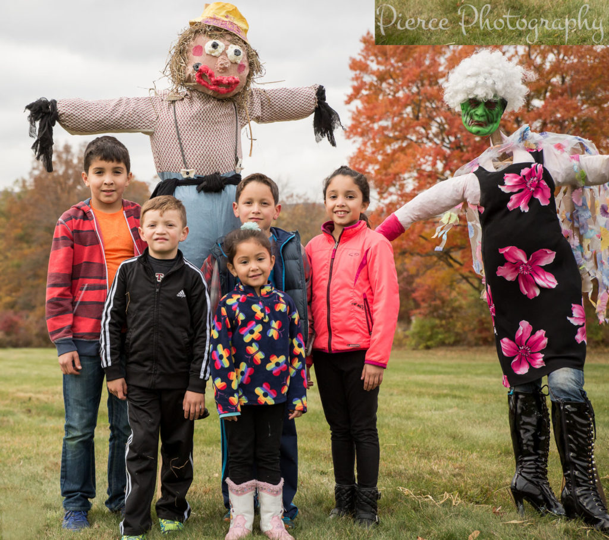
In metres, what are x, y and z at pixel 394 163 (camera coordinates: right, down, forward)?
(1.72, -2.05, 11.99)

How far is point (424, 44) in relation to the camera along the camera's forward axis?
11.1 metres

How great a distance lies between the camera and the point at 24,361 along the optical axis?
48.1 feet

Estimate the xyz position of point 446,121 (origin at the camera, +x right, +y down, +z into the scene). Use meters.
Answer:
(2.78, -2.92, 12.25)

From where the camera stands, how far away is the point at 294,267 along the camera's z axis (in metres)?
3.34

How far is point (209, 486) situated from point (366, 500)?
1255 mm

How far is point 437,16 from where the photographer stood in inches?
355

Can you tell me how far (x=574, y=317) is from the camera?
10.5 ft

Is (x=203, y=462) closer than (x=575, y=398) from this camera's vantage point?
No

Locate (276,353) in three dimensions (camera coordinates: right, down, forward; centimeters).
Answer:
(-14, 41, 308)

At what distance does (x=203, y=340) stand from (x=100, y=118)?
4.78 feet

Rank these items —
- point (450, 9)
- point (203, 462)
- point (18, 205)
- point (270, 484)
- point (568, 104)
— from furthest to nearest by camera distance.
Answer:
point (18, 205) → point (568, 104) → point (450, 9) → point (203, 462) → point (270, 484)

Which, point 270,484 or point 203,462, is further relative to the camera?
point 203,462

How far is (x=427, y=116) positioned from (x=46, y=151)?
1001 cm

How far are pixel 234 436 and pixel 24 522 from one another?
1.35 m

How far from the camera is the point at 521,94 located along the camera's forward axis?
344 centimetres

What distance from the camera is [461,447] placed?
16.4ft

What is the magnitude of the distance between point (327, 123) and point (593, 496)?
263cm

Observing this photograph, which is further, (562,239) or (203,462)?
(203,462)

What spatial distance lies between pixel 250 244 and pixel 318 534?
146 centimetres

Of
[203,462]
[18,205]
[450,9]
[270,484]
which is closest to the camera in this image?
[270,484]

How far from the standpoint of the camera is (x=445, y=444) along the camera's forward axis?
5.11 meters

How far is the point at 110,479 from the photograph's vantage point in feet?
11.4
